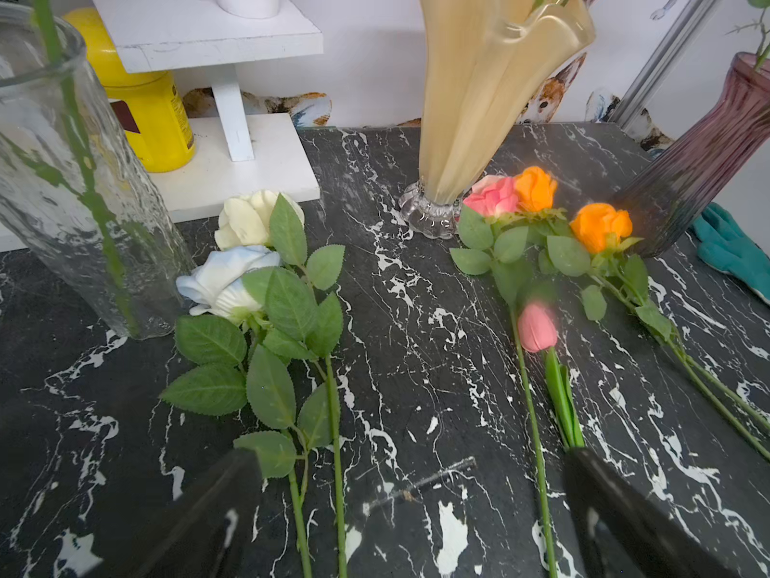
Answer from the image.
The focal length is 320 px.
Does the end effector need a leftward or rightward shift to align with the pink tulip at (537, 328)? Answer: right
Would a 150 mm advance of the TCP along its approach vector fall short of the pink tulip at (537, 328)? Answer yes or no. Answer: Yes.
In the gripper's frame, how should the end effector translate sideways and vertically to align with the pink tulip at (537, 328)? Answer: Right: 122 mm, down: 94 mm.
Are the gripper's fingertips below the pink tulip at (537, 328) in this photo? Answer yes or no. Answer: Yes.
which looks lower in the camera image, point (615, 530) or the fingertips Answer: Point (615, 530).
